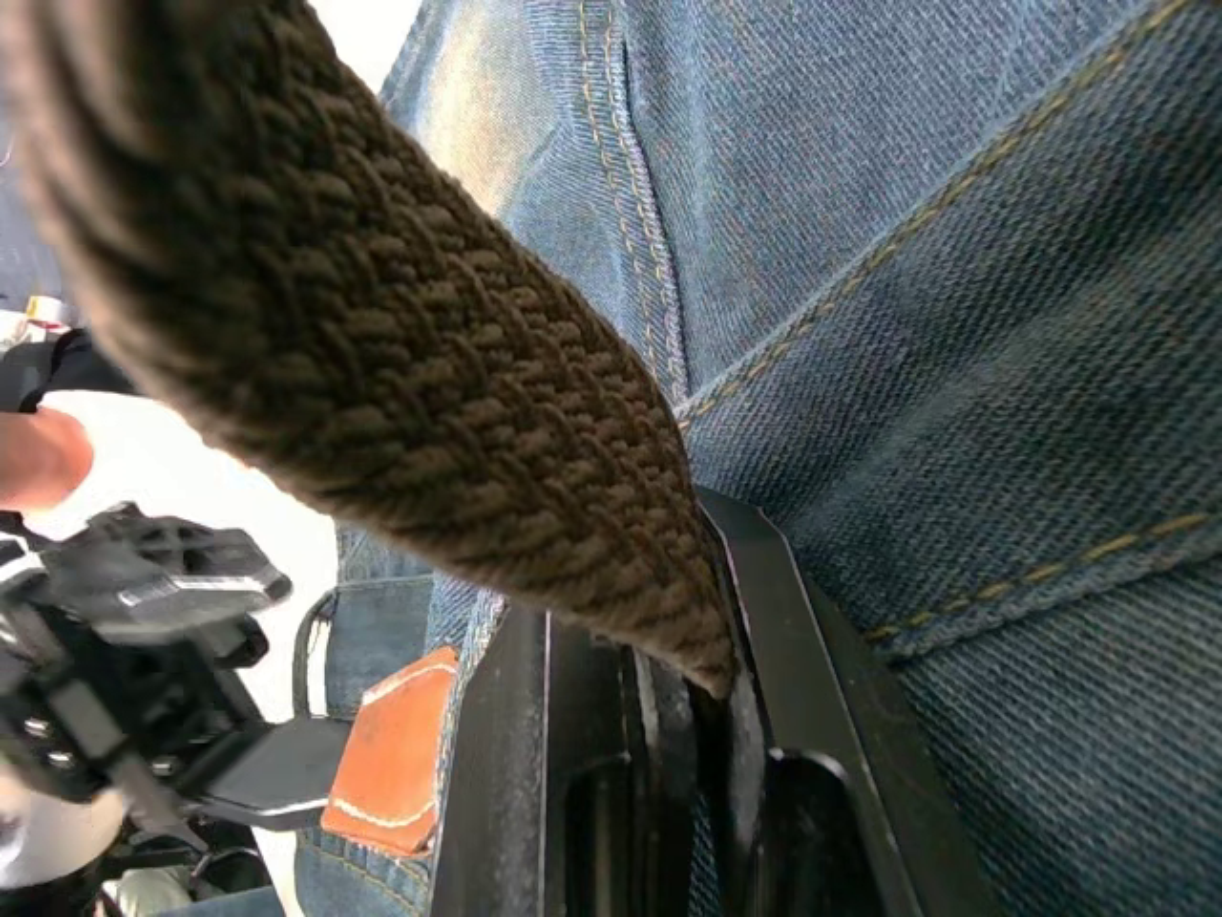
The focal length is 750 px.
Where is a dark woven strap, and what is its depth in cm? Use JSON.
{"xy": [270, 253], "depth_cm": 5.2}
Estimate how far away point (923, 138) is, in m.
0.086
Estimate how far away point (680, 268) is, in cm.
11.7
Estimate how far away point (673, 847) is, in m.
0.061
